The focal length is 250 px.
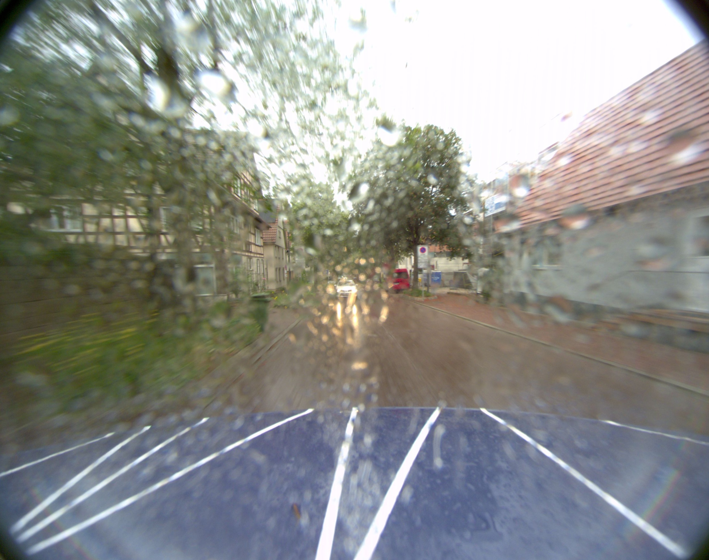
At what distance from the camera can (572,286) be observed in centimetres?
737

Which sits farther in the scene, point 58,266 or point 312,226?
point 312,226

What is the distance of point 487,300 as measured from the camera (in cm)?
1288

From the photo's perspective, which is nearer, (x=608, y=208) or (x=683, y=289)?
(x=683, y=289)

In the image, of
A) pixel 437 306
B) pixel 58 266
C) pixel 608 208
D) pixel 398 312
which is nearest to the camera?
pixel 58 266

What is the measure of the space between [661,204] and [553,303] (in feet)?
12.5

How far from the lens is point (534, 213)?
31.0 ft

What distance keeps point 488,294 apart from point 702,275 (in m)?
7.87

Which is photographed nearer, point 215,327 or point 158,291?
point 215,327

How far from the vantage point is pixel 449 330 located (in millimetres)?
7664

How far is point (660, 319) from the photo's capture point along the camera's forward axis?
4.62 meters

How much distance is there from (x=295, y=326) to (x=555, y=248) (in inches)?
364

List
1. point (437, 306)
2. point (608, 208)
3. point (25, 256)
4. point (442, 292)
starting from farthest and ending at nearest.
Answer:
point (442, 292) > point (437, 306) > point (608, 208) > point (25, 256)

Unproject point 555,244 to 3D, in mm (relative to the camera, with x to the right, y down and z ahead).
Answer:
(6761, -1303, 8434)

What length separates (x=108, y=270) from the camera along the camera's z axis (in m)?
5.68

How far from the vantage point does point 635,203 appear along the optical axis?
552 cm

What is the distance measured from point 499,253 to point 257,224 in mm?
21702

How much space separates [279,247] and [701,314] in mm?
28764

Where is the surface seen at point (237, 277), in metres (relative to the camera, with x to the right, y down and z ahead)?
(-6.75, -0.29, 14.12)

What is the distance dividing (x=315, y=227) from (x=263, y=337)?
1942 centimetres

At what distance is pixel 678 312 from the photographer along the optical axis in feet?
14.7

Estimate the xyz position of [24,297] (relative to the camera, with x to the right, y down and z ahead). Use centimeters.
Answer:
(-568, 26, 427)

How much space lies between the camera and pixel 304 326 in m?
9.01
